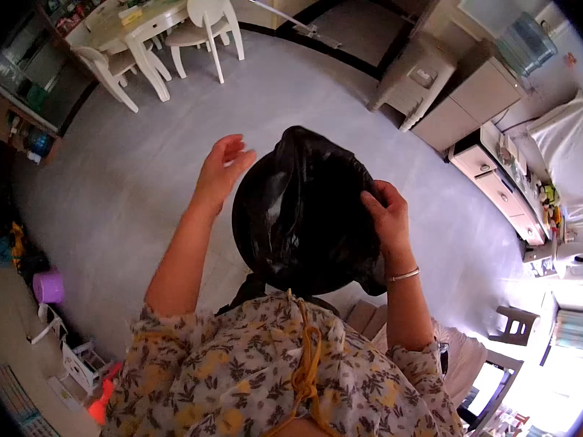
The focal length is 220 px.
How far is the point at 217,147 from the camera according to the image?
0.321m

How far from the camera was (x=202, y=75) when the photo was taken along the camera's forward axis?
1.414 metres

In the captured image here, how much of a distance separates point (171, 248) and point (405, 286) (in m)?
0.357

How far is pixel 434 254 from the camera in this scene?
1353mm

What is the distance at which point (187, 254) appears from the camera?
28.5cm

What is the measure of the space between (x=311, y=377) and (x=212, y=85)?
1827 millimetres

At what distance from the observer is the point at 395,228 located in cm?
30.4

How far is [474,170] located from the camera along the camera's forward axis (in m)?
1.329

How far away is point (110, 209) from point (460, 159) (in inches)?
103.13

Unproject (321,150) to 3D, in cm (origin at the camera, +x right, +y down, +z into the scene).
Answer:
(4.7, -10.7, 33.7)

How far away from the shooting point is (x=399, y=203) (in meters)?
0.331

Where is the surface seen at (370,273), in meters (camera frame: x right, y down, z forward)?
(0.126, 0.087, 0.335)

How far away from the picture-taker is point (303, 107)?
1.493 metres

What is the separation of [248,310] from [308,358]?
0.528ft

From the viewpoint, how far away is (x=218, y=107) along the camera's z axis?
4.595 ft

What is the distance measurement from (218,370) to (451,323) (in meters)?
1.973

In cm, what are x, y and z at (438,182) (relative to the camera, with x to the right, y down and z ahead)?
(110.4, -28.0, 141.0)
